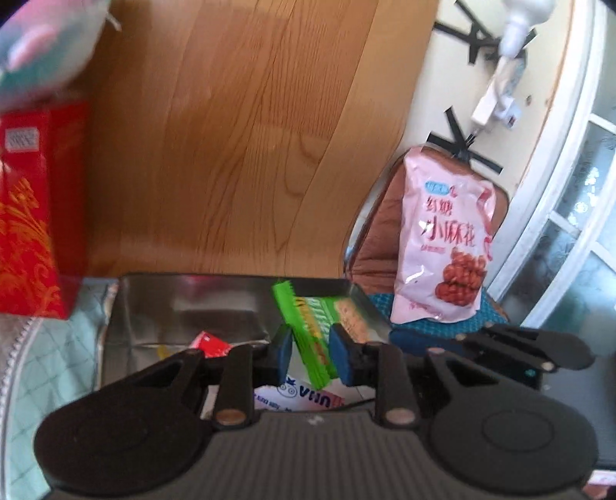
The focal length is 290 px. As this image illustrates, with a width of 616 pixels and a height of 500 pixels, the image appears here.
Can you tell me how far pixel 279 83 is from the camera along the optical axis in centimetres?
24.7

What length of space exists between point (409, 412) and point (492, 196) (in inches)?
20.06

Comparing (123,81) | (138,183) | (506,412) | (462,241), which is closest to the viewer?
(506,412)

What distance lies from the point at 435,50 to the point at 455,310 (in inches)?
14.77

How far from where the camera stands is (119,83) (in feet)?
0.618

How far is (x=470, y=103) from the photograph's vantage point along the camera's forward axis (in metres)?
0.352

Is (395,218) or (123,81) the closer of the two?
(123,81)

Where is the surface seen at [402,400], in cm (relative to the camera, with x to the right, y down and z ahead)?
(2.2, 3.5, 6.5)

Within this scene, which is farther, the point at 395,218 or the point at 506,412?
the point at 395,218

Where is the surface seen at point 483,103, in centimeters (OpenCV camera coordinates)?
(25.9, -24.8, 33.4)

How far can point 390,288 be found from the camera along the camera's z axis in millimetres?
448

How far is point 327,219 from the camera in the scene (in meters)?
0.390

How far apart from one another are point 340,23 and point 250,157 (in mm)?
182

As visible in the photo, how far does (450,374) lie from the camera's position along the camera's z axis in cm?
7.6

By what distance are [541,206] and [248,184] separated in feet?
2.062

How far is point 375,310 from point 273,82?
0.242 metres

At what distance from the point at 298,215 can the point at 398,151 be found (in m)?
0.163

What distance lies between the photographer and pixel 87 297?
0.227 m

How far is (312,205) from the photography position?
36.7 centimetres

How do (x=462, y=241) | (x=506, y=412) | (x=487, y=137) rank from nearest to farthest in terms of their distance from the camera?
(x=506, y=412), (x=462, y=241), (x=487, y=137)

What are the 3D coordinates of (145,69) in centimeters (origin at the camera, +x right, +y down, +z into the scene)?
(-16.4, -18.8, 19.1)

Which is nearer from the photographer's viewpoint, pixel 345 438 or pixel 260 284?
pixel 345 438

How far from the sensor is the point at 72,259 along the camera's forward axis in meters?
0.212
